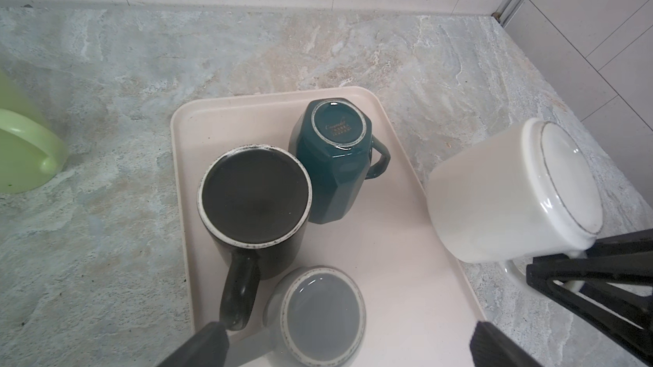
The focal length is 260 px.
(1) Suppose an object were set at the exact midpoint of the handle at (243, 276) and the white mug at (513, 198). Would it show up left of the handle in the image?
Solution: No.
(2) If you're looking at the white mug at (513, 198) in the image and want to look at the handle next, which way do you shift your gaze, right or left?
Solution: Left.
(3) A graduated filter darkens the photo progressively toward its top edge. Which of the dark mug at (256, 188) or the handle gets darkened more?
Solution: The dark mug.
